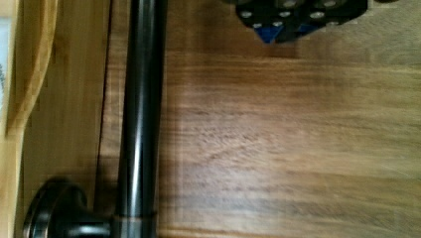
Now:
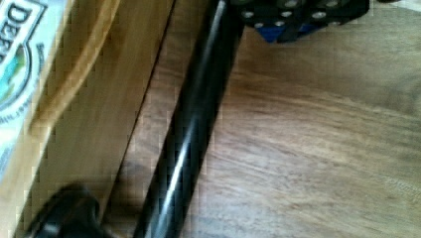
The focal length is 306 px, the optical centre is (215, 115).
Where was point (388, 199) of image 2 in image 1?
[288, 132]
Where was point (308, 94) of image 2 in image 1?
[208, 60]
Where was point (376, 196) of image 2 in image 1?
[278, 132]
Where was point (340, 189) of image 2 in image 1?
[248, 133]
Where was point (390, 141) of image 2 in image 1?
[281, 84]
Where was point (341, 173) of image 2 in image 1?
[246, 119]
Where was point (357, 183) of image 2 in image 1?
[261, 125]
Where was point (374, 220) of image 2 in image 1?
[280, 152]
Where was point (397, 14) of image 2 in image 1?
out of view
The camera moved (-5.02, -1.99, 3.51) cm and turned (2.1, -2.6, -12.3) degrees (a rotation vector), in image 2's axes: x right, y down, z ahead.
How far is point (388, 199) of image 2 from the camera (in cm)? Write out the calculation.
In image 1: (288, 132)
Lens distortion: small
With the camera's turn undone = (288, 132) rotated by (-2.1, 2.6, 12.3) degrees = (296, 160)
Shift in x = 296 − 388 = -92 px
Pixels from centre = 296 − 215 = 81 px
Depth = (focal length × move right − pixels from centre × move ahead) ÷ shift = (306 × (-5.02) − 81 × 3.51) ÷ (-92) = (-1536.12 − 284.31) ÷ (-92) = -1820.43 ÷ (-92) = 19.8 cm
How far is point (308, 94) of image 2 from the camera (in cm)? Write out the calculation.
In image 1: (208, 60)
Lens distortion: small
With the camera's turn undone = (208, 60) rotated by (-2.1, 2.6, 12.3) degrees = (232, 73)
Shift in x = 232 − 308 = -76 px
Pixels from centre = 232 − 215 = 17 px
Depth = (focal length × move right − pixels from centre × move ahead) ÷ shift = (306 × (-5.02) − 17 × 3.51) ÷ (-76) = (-1536.12 − 59.67) ÷ (-76) = -1595.79 ÷ (-76) = 21.0 cm
